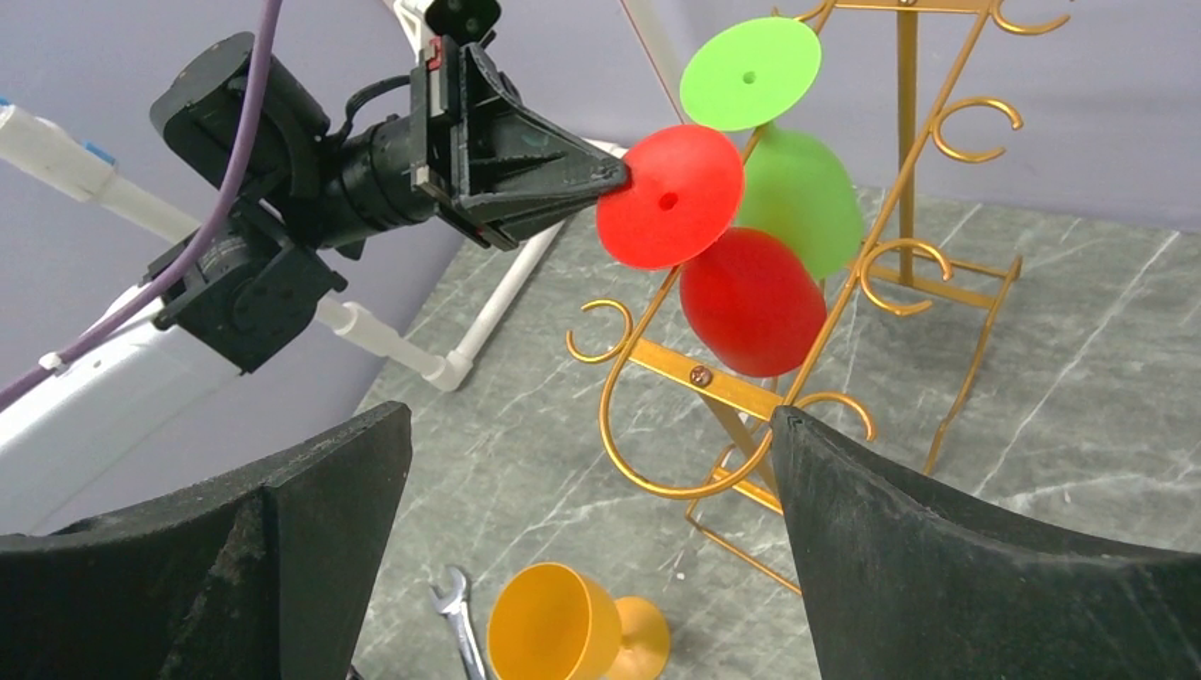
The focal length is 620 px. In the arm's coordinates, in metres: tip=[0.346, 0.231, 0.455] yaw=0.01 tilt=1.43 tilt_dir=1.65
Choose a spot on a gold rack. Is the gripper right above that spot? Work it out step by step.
Gold rack: at (731, 395)
Going straight down, the gripper lands at: (840, 622)
Gap right in the image ≈ 0.010 m, ignoring height (the point only appears left of the landing spot because of the viewpoint)
Gap up in the image ≈ 0.052 m
Image right, in the arm's axes = (cos(yaw), sin(yaw)) = (cos(0.01), sin(0.01)) = (1.000, 0.010)
Image up, in the arm's axes = (-sin(yaw), cos(yaw)) = (-0.010, 1.000)
Move = gap right × image right + gap up × image up = 0.010 × (1.000, 0.010) + 0.052 × (-0.010, 1.000) = (0.009, 0.052) m
New position = tip + move = (0.346, 0.231) + (0.009, 0.052) = (0.355, 0.283) m
Length of the move = √(0.009² + 0.052²) = 0.053 m
Lined up (within 0.02 m)? 0.053 ≥ 0.02, so no
